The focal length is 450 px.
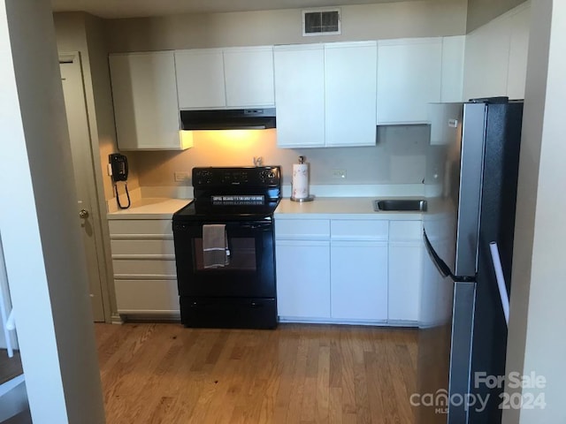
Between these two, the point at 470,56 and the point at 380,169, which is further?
the point at 380,169

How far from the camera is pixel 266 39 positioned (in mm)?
3342

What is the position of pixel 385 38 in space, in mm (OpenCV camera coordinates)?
(741, -1261, 3248)

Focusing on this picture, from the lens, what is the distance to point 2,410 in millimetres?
1598

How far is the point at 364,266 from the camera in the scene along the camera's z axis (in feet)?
10.5

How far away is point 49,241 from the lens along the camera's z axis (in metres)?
1.36

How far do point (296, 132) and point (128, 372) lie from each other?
2016mm

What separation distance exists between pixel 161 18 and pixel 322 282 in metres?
2.32

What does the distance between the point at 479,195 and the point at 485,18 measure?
71.0 inches

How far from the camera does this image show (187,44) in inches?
134

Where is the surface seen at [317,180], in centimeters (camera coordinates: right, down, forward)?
(28, -26, 371)

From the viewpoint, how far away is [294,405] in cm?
251

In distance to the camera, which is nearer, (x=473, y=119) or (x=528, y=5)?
(x=473, y=119)

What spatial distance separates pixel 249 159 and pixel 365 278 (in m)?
1.36

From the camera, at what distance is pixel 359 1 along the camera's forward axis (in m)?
3.13

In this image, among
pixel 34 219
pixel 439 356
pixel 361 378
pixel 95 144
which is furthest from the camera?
pixel 95 144

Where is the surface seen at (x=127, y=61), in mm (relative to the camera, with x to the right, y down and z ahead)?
(-1159, -1126, 3344)

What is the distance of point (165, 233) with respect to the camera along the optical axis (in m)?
3.33

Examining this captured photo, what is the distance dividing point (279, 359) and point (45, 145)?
2.13m

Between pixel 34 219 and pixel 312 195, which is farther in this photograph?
pixel 312 195

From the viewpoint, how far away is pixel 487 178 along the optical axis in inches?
55.8

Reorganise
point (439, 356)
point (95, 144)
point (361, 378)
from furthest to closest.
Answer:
point (95, 144), point (361, 378), point (439, 356)

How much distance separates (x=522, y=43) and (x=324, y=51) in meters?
1.40
